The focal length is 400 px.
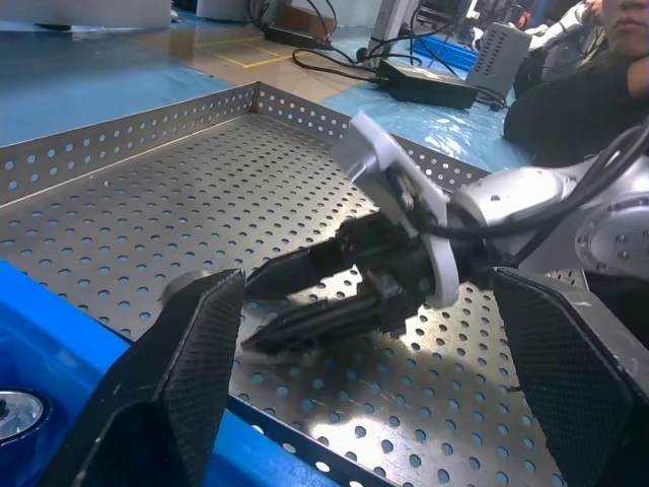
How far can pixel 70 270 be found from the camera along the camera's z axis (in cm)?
23.3

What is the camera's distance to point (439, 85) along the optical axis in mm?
765

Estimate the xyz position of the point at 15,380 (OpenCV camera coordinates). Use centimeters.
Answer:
(-12.1, 5.3, 15.4)

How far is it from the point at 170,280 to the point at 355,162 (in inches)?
5.31

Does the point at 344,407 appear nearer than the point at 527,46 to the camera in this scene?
Yes

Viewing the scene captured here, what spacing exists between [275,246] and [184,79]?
0.369 m

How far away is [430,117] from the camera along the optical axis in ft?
2.328

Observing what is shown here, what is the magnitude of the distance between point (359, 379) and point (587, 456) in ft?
0.513

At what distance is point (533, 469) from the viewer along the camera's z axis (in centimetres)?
19.6

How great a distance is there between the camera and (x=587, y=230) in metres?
0.203

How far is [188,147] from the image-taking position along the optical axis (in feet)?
1.299

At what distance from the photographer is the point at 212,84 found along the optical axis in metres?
0.561

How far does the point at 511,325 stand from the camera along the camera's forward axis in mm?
92

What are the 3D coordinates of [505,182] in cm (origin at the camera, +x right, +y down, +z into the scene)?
(9.9, -3.5, 21.7)

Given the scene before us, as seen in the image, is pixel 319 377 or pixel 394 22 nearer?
pixel 319 377

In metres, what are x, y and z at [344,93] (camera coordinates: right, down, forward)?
(0.033, -0.264, 0.687)

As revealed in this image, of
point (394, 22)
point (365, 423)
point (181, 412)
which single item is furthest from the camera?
point (394, 22)

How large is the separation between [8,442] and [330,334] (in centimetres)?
13.9

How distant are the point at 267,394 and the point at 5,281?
12.0 cm

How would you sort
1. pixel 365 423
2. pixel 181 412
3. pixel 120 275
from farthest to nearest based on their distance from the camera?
1. pixel 120 275
2. pixel 365 423
3. pixel 181 412

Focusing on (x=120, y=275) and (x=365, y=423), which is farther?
(x=120, y=275)

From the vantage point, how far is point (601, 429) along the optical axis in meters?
0.063

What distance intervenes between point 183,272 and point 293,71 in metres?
0.583
